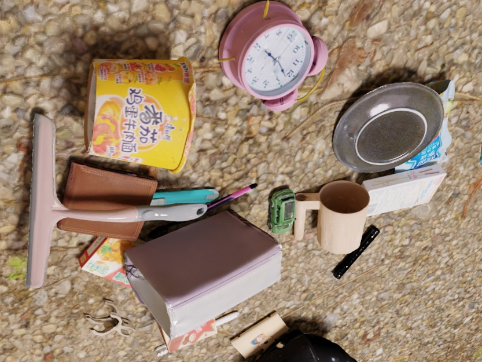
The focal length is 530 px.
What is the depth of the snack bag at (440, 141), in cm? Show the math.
Opposite edges: (450, 79), (417, 168)
True span ≈ 16.1 cm
Span in the image = √((450 − 417)² + (168 − 79)²) = 95 px
Depth = focal length × true span ÷ span in the image = 530 × 16.1 ÷ 95 = 89.8 cm
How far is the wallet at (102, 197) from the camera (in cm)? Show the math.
Opposite edges: (65, 185), (150, 203)
True span ≈ 12.1 cm
Span in the image = √((150 − 65)² + (203 − 185)²) = 87 px
Depth = focal length × true span ÷ span in the image = 530 × 12.1 ÷ 87 = 73.7 cm
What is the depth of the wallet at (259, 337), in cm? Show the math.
Opposite edges: (237, 351), (283, 319)
True span ≈ 11.7 cm
Span in the image = √((283 − 237)² + (351 − 319)²) = 56 px
Depth = focal length × true span ÷ span in the image = 530 × 11.7 ÷ 56 = 110.7 cm
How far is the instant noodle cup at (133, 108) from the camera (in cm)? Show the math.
Opposite edges: (141, 59), (141, 165)
True span ≈ 12.4 cm
Span in the image = 165 − 59 = 106 px
Depth = focal length × true span ÷ span in the image = 530 × 12.4 ÷ 106 = 62.0 cm
